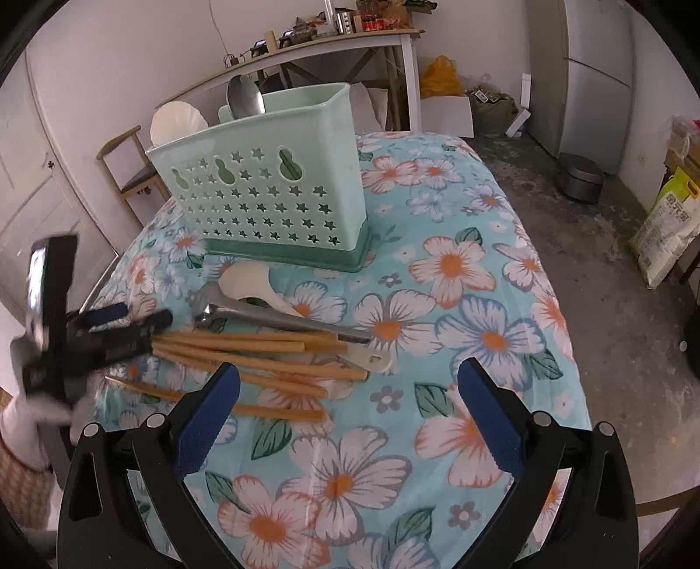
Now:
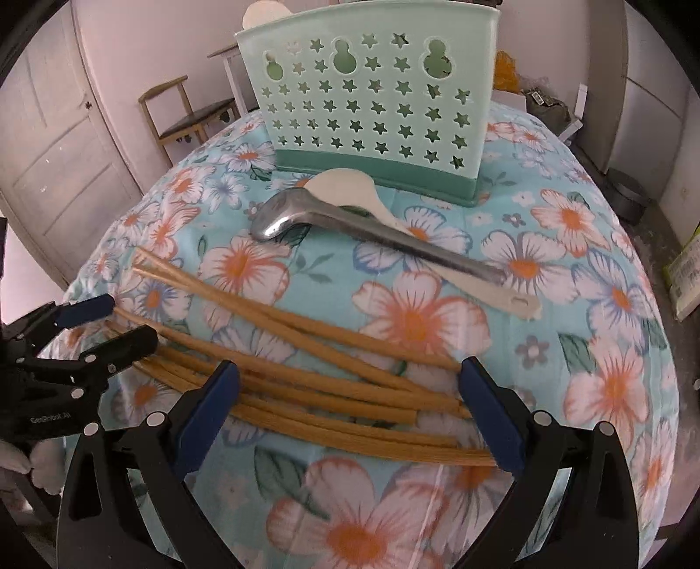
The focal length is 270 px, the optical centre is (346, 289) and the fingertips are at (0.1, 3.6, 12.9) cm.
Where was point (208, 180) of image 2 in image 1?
[156, 272]
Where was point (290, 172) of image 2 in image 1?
[217, 256]
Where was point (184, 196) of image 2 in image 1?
[143, 287]
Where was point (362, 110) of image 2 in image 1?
[251, 210]
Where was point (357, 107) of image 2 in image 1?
[247, 208]
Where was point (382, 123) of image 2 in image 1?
[268, 218]
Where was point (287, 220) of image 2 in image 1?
[209, 315]
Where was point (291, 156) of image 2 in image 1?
[215, 243]
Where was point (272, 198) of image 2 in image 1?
[202, 287]
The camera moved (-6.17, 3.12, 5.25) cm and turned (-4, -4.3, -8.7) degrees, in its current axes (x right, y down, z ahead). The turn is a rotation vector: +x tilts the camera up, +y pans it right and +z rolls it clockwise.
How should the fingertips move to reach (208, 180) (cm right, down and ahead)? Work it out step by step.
Match in image 1: (156, 272)
Lens distortion: too large to triangulate
Depth by eye ≈ 21.3 cm
Right of the camera ≈ -12.9 cm
Down from the camera ≈ -10.1 cm
From the fingertips = (right, down, depth) - fingertips = (-12.9, -10.1, 21.3) - (0.1, 3.6, 12.9) = (-13.0, -13.7, 8.4) cm
Is that point where the fingertips would close? no
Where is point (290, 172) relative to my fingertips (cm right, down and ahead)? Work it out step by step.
Match in image 1: (217, 256)
Lens distortion: too large to triangulate
Depth by eye ≈ 22.0 cm
Right of the camera ≈ -5.0 cm
Down from the camera ≈ -10.3 cm
From the fingertips = (right, down, depth) - fingertips = (-5.0, -10.3, 22.0) - (0.1, 3.6, 12.9) = (-5.1, -13.9, 9.1) cm
Is that point where the fingertips would close? no
